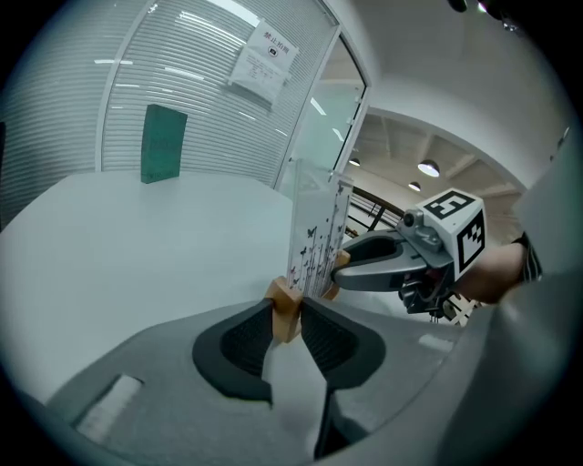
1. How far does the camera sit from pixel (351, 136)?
The range from the camera to pixel (351, 136) is 1452 mm.
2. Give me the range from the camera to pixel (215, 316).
The camera sees pixel (215, 316) at a depth of 75 mm.
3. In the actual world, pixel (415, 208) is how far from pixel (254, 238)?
The distance of pixel (415, 208) from pixel (254, 238) is about 282 mm.
